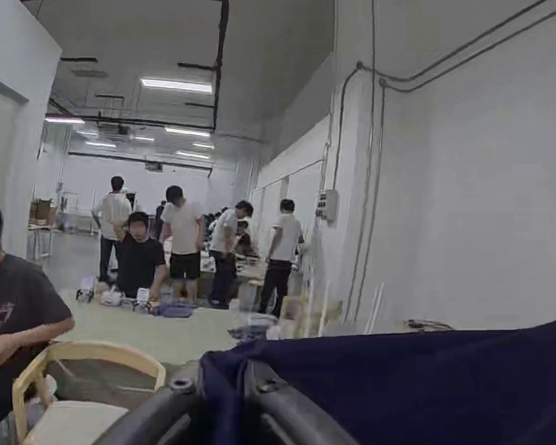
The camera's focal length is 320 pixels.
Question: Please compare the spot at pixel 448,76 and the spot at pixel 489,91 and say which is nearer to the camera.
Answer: The spot at pixel 489,91.

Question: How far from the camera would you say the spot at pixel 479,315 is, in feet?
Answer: Roughly 7.2 feet.

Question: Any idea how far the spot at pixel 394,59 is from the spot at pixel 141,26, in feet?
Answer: Roughly 15.1 feet.

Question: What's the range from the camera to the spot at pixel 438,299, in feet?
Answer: Roughly 9.0 feet.

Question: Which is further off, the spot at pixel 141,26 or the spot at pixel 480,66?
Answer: The spot at pixel 141,26.

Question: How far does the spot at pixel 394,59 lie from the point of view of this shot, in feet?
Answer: Roughly 11.7 feet.

